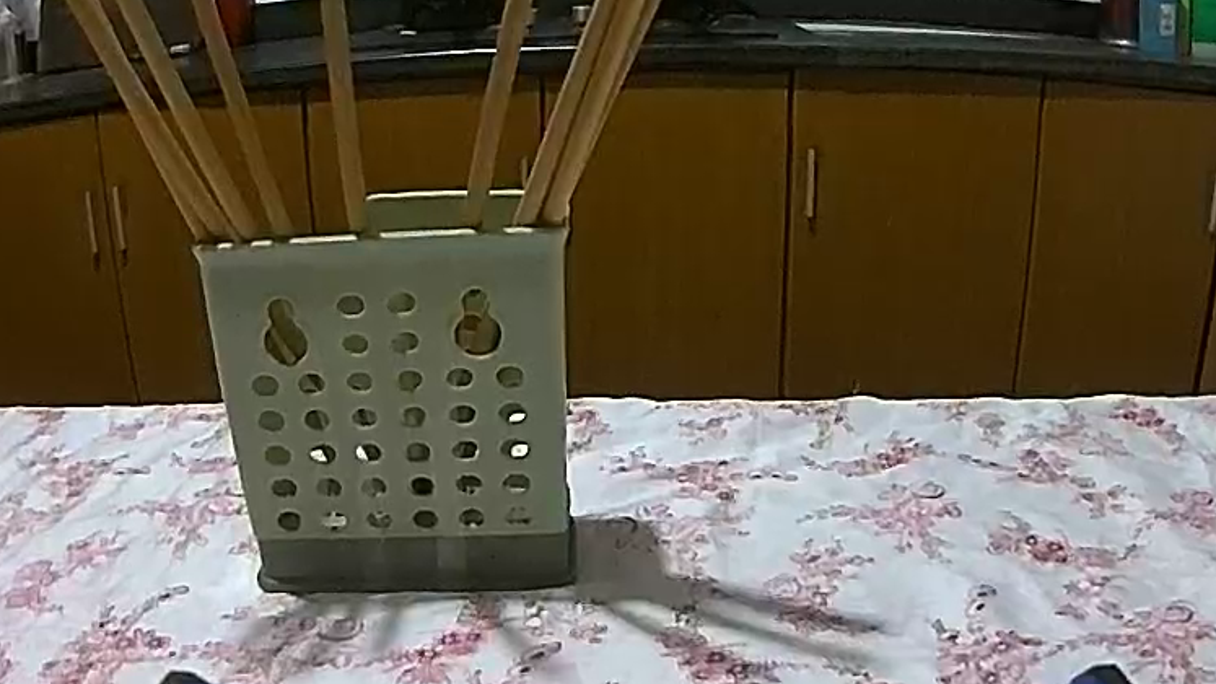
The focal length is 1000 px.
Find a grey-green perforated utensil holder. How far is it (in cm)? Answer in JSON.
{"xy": [393, 377], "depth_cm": 35.4}
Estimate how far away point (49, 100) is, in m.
1.452
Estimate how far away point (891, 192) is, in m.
1.552
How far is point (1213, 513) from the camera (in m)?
0.437
